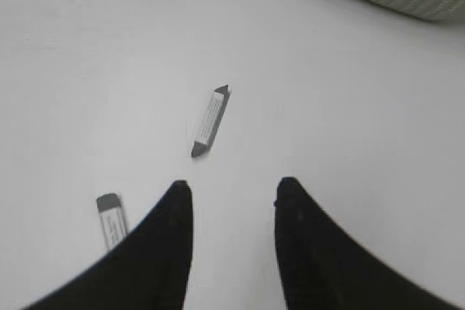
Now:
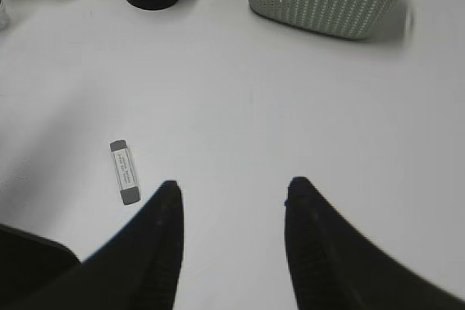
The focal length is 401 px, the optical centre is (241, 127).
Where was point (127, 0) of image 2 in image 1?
out of view
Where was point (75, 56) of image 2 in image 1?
[39, 38]
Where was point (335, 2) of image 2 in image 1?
out of view
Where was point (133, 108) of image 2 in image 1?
[123, 133]
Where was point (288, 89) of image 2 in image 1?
[330, 107]
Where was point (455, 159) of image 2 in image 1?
out of view
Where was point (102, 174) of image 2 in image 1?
[85, 238]
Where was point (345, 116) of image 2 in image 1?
[400, 155]
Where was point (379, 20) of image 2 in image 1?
out of view
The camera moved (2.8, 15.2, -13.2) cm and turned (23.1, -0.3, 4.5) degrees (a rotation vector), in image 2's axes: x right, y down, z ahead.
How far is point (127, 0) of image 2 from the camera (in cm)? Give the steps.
Same point in image 1: out of view, so can't triangulate
Estimated depth ~ 52.0 cm
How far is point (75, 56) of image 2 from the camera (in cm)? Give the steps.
Same point in image 1: (39, 38)
Lens distortion: small
With the camera's turn undone = (39, 38) rotated by (-23.1, 0.3, -4.5) degrees = (42, 218)
Parallax in y = 218 - 56 = 162 px
Pixels from centre = 218 - 127 = 91 px
Depth = (focal length * move down - pixels from centre * move ahead) / parallax = (401 * 15.2 - 91 * (-13.2)) / 162 = (6095.2 - (-1201.2)) / 162 = 7296.4 / 162 = 45.0 cm
